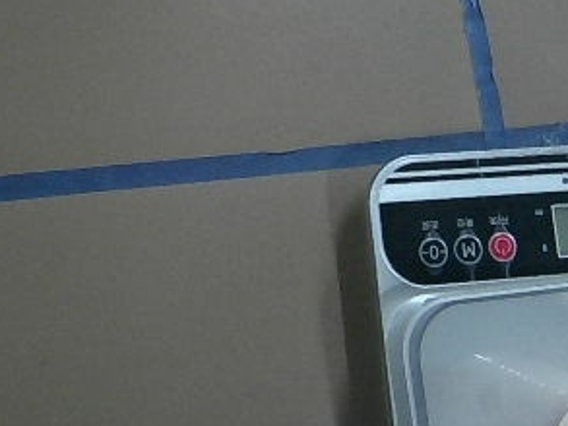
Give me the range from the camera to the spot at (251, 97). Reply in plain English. In this image, the depth of the spot at (251, 97) is roughly 369 millimetres.
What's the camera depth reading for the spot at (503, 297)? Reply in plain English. The estimated depth of the spot at (503, 297) from the camera is 354 millimetres.
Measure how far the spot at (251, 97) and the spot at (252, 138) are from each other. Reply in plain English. The spot at (251, 97) and the spot at (252, 138) are 17 millimetres apart.
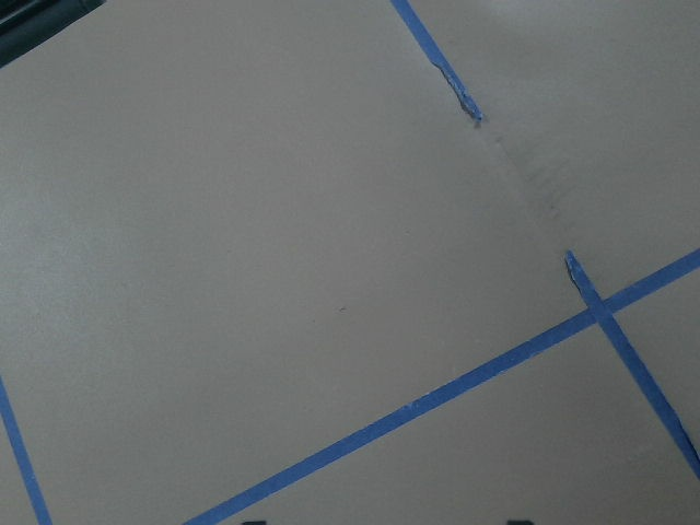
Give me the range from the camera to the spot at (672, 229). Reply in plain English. In this image, the depth of the spot at (672, 229) is roughly 320 millimetres.
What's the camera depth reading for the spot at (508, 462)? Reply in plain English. The estimated depth of the spot at (508, 462) from the camera is 316 millimetres.
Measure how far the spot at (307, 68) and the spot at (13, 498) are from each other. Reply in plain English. The spot at (307, 68) and the spot at (13, 498) are 383 millimetres apart.
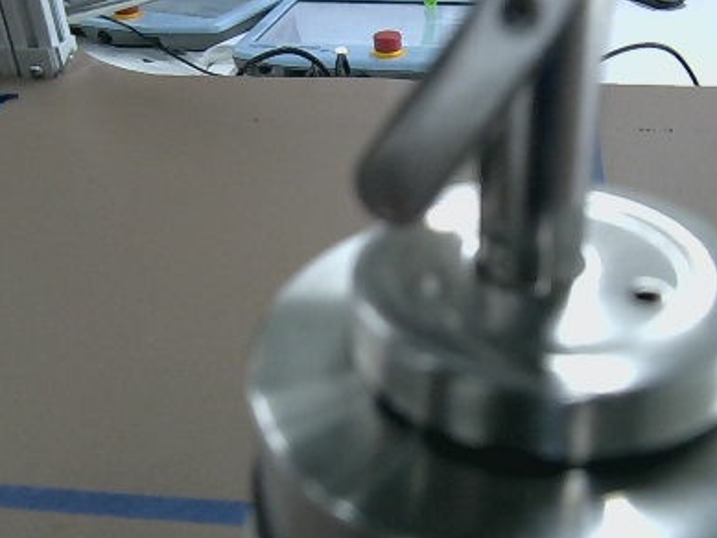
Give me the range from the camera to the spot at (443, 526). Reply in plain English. In this image, the depth of the spot at (443, 526) is roughly 112 millimetres.
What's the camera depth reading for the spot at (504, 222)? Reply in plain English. The estimated depth of the spot at (504, 222) from the camera is 124 millimetres.
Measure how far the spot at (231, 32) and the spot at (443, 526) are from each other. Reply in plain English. The spot at (231, 32) and the spot at (443, 526) are 939 millimetres apart.
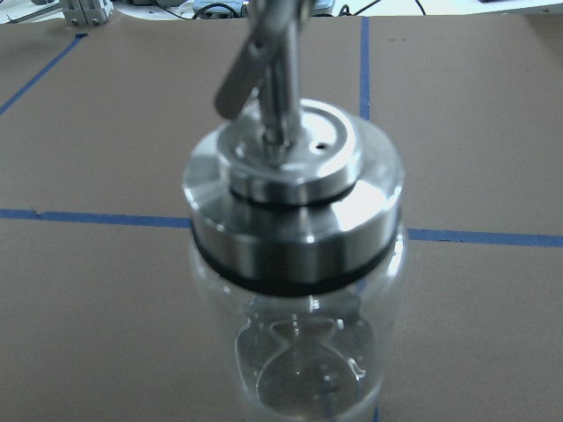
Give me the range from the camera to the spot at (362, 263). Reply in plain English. In this image, the depth of the spot at (362, 263) is roughly 90 millimetres.
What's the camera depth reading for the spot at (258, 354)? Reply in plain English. The estimated depth of the spot at (258, 354) from the camera is 118 millimetres.
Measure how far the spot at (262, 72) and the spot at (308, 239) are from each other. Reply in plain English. The spot at (262, 72) and the spot at (308, 239) are 34 millimetres apart.
